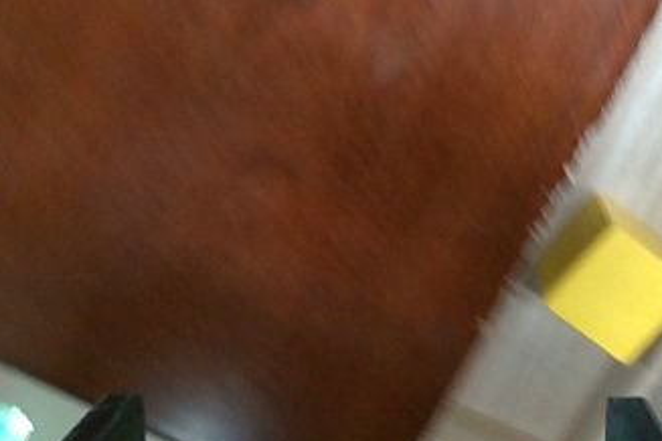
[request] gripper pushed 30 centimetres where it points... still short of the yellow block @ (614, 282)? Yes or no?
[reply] no
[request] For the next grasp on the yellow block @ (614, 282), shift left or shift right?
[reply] Hmm, right.
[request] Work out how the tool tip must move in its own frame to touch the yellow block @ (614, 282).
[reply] Move the gripper 9.2 centimetres right, 2.4 centimetres down and 17.5 centimetres forward.
